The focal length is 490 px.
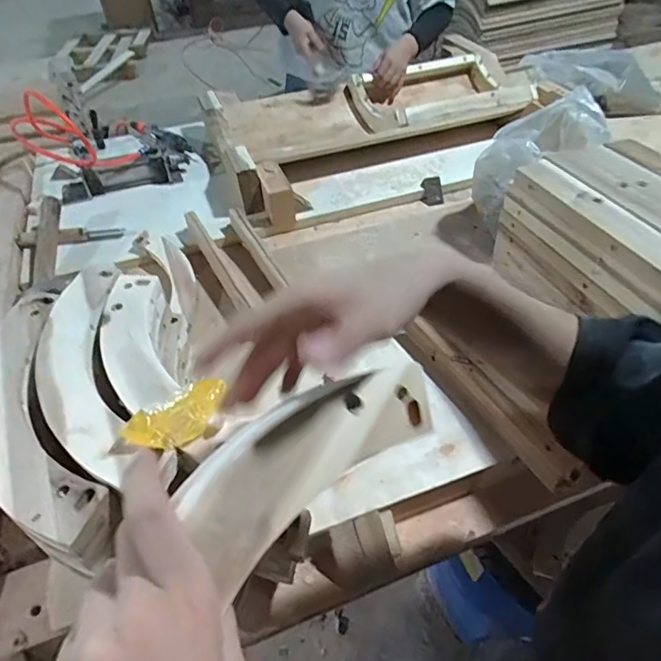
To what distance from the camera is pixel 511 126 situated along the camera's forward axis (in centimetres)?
84.5

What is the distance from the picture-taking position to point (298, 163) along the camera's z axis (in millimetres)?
1122

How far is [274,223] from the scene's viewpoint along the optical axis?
0.98 m

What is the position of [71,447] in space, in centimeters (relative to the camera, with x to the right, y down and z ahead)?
(-19.3, 8.7, 36.5)

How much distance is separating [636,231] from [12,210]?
114.3cm

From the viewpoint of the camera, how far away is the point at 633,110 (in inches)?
51.83

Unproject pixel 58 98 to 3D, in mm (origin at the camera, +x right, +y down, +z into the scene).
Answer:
(-1306, -1114, 2357)

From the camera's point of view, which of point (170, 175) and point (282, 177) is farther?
point (170, 175)

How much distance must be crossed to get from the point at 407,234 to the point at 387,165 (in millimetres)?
250

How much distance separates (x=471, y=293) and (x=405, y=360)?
0.06m

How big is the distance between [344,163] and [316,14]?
0.48 metres

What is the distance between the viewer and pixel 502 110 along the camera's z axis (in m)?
1.16

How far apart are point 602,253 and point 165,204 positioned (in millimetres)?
872

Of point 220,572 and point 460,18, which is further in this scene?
point 460,18

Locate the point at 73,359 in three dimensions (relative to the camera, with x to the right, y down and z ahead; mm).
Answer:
(-226, 25, 432)

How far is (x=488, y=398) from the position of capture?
0.60m

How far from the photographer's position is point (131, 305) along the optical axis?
479 millimetres

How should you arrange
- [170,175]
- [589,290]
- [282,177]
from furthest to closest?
1. [170,175]
2. [282,177]
3. [589,290]

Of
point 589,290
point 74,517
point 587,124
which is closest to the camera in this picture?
point 74,517

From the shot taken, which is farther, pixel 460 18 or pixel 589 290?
pixel 460 18

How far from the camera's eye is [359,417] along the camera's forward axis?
10.51 inches

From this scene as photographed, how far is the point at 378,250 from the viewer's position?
3.122 ft

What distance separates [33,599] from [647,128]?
61.56 inches
